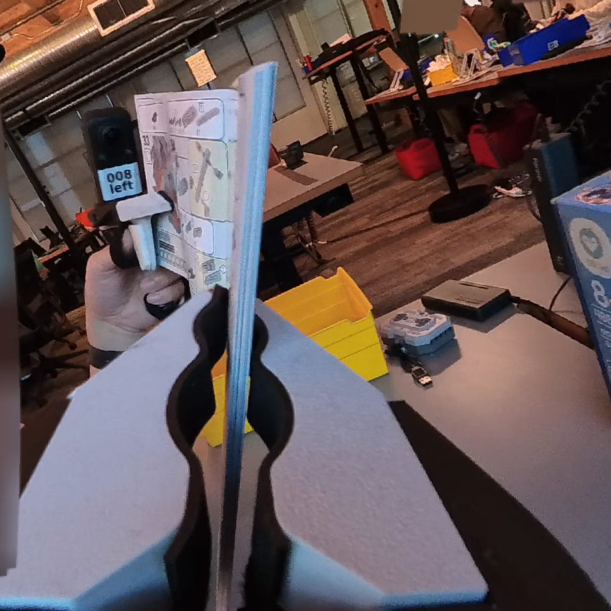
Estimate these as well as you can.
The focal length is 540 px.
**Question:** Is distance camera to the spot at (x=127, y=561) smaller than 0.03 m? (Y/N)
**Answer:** N

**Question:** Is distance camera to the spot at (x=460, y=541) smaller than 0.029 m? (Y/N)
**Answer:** N

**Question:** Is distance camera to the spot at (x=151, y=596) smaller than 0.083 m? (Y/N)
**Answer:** Y

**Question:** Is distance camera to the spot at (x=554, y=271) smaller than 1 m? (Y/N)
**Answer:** Y

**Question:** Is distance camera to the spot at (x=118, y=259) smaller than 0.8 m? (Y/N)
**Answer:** Y

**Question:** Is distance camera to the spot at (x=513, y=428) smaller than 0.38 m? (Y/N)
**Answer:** N

